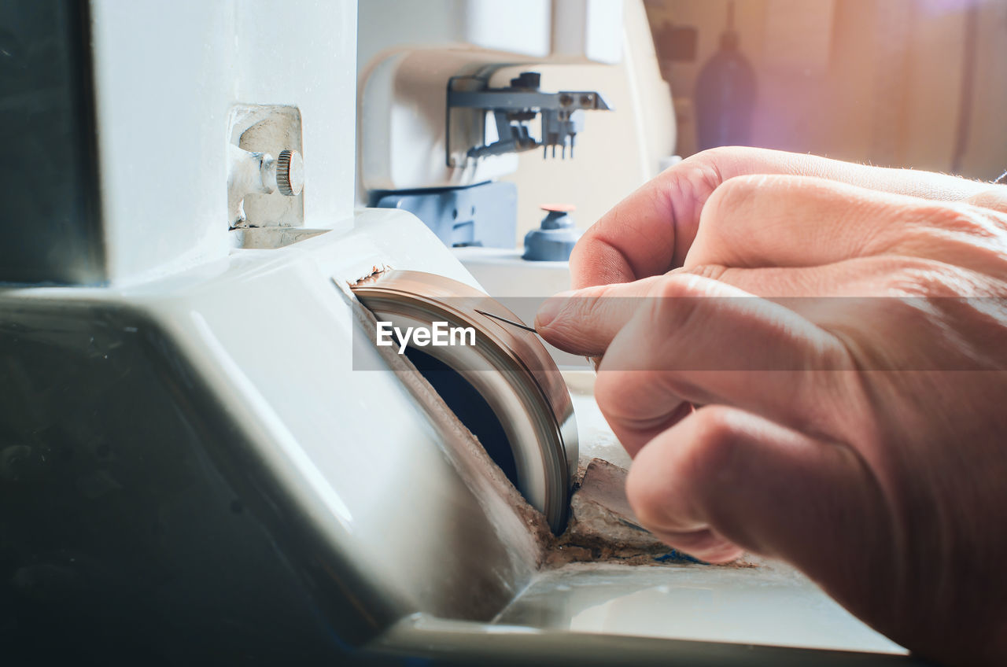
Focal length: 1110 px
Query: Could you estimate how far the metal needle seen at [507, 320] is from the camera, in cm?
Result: 29.7
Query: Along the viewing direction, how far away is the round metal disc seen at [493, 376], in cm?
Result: 27.7
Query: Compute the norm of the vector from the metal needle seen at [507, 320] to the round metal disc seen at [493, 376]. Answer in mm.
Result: 25
